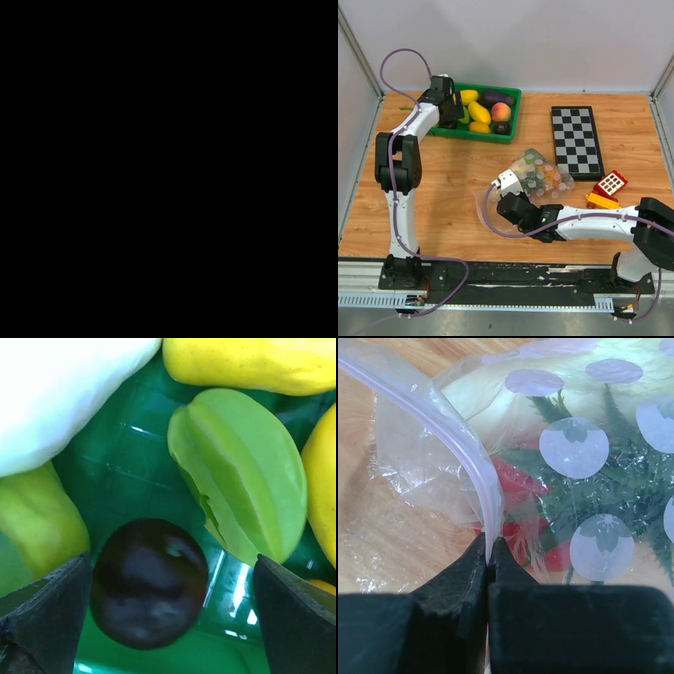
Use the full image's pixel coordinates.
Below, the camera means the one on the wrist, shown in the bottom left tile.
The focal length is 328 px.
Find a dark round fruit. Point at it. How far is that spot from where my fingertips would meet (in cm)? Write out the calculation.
Where the fingertips would meet: at (173, 561), depth ~ 14.9 cm
Dark round fruit: at (148, 580), depth ~ 13.7 cm
Forward = object depth - fingertip depth = 13.7 - 14.9 = -1.2 cm
Right of the fingertips ~ -1.0 cm
Down from the fingertips ~ 0.7 cm
Total distance = sqrt(forward**2 + right**2 + down**2) = sqrt((-1.2)**2 + (-1.0)**2 + 0.7**2) = 1.7 cm
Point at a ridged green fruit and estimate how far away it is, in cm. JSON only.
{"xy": [240, 470], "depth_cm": 14.3}
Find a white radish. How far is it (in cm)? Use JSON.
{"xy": [30, 391], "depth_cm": 11.5}
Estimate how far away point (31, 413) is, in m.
0.117
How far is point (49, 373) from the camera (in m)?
0.117
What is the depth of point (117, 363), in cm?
13.3
